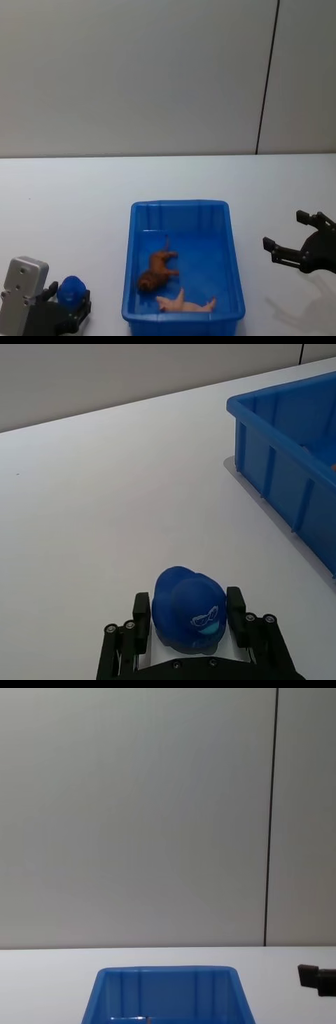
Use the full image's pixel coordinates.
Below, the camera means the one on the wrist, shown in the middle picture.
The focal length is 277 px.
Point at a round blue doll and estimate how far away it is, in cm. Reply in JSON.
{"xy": [189, 610], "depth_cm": 14.4}
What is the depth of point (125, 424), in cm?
38.2
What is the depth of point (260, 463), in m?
0.231
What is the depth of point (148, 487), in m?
0.276
